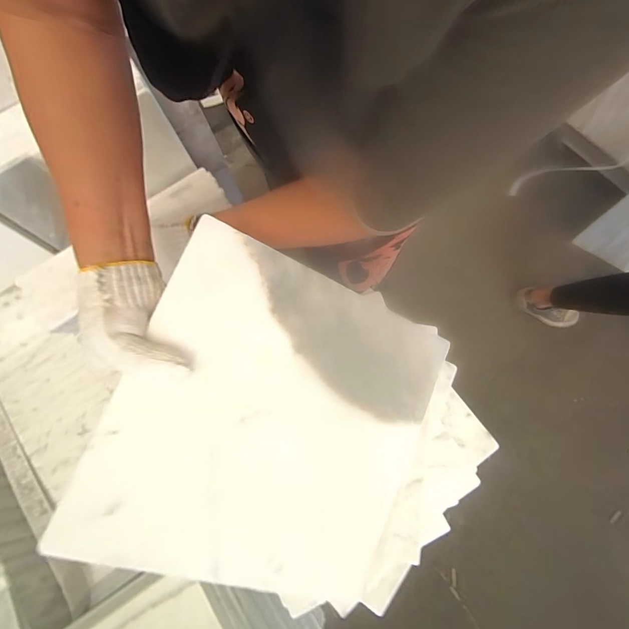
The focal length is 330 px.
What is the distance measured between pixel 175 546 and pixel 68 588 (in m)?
0.524

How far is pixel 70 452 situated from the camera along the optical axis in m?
0.669

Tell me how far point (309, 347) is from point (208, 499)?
16.5 cm

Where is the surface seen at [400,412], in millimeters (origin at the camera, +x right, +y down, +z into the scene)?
(96, 109, 369)

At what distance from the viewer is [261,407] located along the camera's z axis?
0.313 m

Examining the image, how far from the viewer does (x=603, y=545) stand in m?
0.993

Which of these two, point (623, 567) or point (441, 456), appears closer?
point (441, 456)

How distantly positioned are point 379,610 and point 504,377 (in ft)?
2.976

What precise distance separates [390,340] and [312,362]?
94 mm

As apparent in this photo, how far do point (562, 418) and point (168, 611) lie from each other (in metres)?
1.262

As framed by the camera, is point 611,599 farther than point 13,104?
Yes

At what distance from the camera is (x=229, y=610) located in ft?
1.752

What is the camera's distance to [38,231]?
0.590 meters

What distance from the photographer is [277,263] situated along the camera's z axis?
1.035ft

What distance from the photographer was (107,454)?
0.267 m

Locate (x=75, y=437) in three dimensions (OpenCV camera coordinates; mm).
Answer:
(-493, 254, 681)

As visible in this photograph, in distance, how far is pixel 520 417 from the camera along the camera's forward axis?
1141 millimetres

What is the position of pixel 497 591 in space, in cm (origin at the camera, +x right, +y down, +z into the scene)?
(53.8, 81.5, 97.0)

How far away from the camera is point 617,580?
0.958 meters

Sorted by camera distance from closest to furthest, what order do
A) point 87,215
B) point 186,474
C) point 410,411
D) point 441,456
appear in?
point 87,215 < point 186,474 < point 410,411 < point 441,456

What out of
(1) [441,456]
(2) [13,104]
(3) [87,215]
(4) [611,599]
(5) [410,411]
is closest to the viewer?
(3) [87,215]

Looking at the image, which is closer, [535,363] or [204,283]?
[204,283]

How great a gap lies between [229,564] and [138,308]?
0.246m
